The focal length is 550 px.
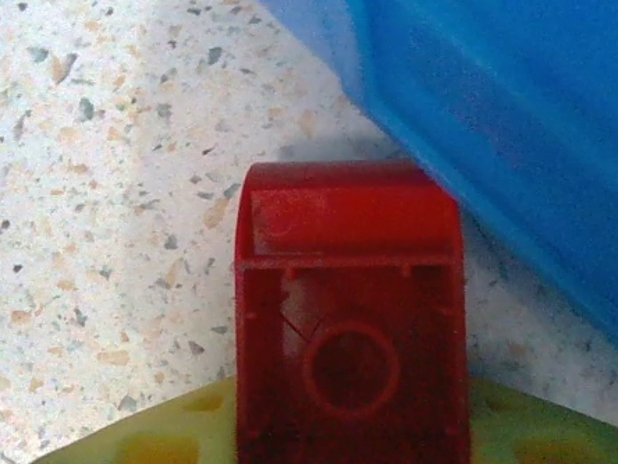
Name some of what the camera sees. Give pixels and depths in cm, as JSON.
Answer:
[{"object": "speckled desk", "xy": [41, 144], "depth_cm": 10.4}, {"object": "blue tray", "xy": [569, 74], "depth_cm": 4.1}, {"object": "red lego", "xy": [350, 353], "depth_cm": 8.0}]

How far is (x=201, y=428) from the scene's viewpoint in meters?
0.075

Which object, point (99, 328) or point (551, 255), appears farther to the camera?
point (99, 328)

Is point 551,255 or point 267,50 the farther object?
point 267,50

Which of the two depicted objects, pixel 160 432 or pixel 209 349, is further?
pixel 209 349

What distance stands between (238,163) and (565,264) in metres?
0.059

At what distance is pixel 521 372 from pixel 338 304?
0.126 ft

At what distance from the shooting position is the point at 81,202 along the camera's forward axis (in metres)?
0.103

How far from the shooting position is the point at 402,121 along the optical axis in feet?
0.222

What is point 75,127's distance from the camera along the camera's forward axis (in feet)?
0.340

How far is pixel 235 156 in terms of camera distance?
3.96 inches

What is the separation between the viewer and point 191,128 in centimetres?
10.1

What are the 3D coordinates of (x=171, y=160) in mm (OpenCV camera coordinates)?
(-25, -13, 102)

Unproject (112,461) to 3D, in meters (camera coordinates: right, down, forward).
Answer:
(-0.023, 0.027, 0.068)

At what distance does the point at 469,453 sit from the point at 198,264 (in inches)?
2.19

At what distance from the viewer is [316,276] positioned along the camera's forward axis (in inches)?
3.18

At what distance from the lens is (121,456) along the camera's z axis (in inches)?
2.73

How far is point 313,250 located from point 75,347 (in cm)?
5.2
